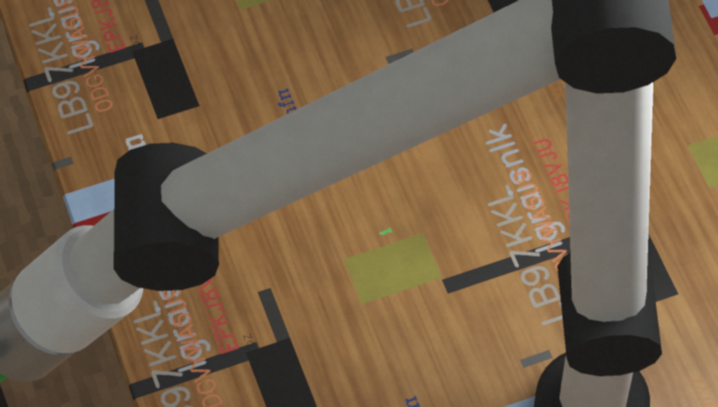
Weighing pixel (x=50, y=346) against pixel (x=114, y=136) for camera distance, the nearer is pixel (x=50, y=346).
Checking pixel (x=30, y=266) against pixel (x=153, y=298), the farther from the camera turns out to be pixel (x=153, y=298).
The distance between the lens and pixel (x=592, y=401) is 1.42 m.
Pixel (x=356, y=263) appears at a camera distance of 1.56 m.
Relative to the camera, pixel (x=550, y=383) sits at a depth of 1.47 m.
